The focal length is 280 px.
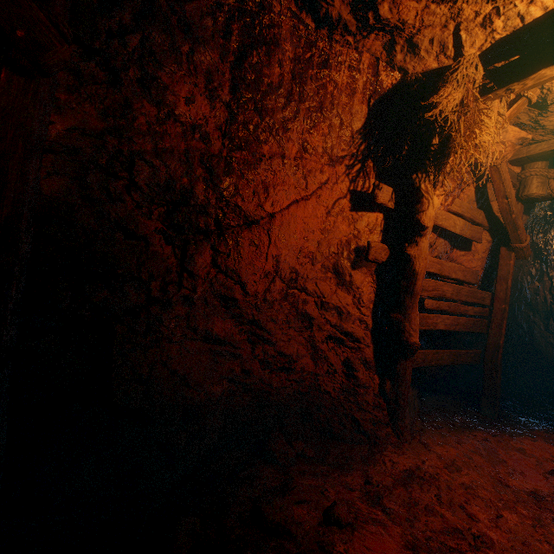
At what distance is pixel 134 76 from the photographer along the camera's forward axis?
7.30 ft

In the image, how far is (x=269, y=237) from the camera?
2.78 metres

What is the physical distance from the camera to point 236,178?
8.71 ft

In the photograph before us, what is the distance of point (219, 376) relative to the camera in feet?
9.25

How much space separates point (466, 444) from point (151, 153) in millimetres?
4790

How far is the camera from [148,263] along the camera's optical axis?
235cm

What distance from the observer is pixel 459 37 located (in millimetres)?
2871

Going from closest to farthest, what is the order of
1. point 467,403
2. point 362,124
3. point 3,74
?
point 3,74 → point 362,124 → point 467,403

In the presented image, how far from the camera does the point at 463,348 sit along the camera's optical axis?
18.2ft

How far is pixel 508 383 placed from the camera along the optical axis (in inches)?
246

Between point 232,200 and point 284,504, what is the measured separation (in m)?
2.47

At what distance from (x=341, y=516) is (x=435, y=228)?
3828mm

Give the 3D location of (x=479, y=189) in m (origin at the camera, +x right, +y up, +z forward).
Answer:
(3.31, 1.44, 4.53)

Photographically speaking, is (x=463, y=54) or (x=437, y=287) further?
(x=437, y=287)

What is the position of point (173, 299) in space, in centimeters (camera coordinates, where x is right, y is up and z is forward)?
(-92, -20, 245)

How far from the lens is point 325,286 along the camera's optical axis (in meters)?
3.37

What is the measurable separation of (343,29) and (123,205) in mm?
2842

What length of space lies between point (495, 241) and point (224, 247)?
213 inches

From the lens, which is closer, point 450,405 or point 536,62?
point 536,62

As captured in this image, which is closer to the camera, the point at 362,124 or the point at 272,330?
the point at 272,330

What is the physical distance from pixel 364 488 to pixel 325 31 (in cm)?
453

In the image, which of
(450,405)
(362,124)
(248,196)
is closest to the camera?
(248,196)

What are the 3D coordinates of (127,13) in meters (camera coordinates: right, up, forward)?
(-1.18, 2.08, 2.18)
